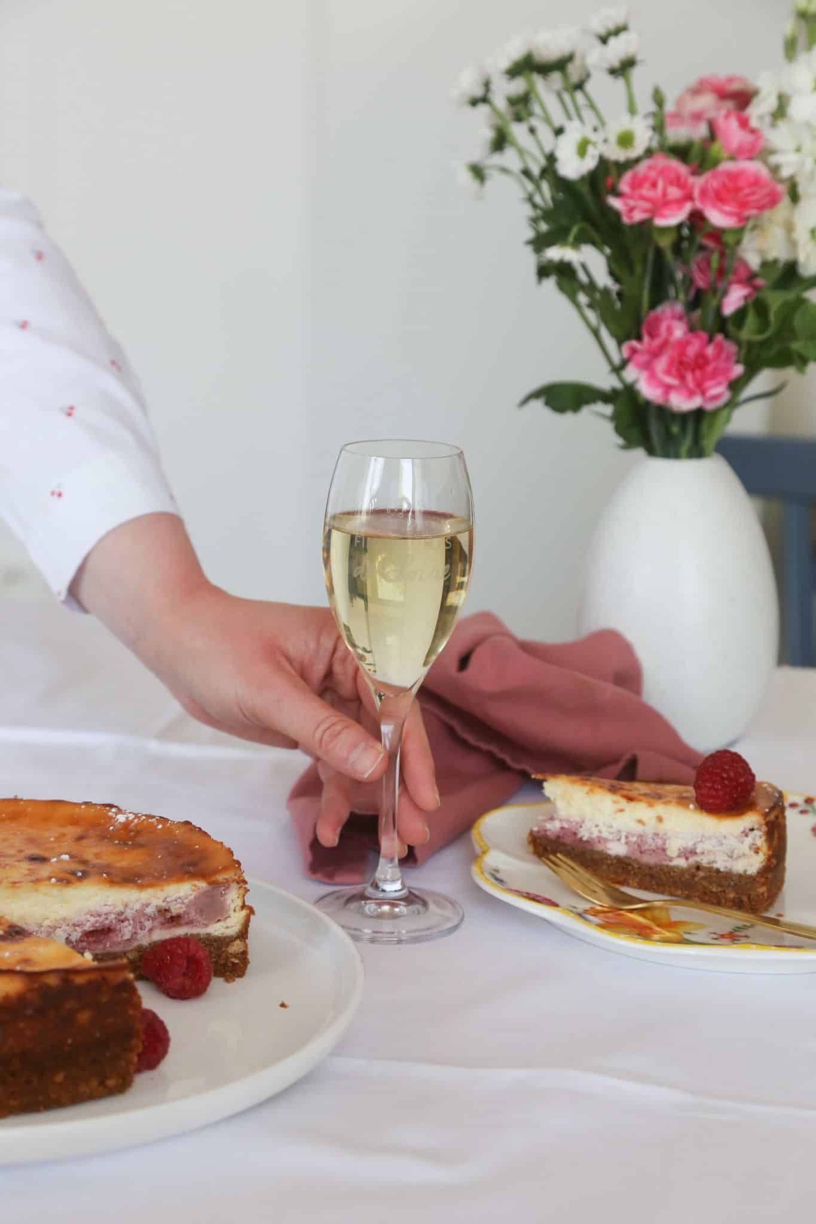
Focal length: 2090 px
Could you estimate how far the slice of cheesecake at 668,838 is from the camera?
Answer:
That's 0.903 meters.
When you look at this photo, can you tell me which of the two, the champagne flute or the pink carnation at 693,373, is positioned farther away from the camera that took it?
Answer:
The pink carnation is deeper.
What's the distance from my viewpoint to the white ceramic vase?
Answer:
The white ceramic vase sits about 1.114 meters away.
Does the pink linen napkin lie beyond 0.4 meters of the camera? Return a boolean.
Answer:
true
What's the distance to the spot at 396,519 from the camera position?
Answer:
I'd say 0.834 meters.
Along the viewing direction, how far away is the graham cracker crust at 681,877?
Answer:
About 0.903 meters from the camera.
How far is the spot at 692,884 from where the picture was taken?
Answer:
The camera is 0.900 meters from the spot at 692,884.
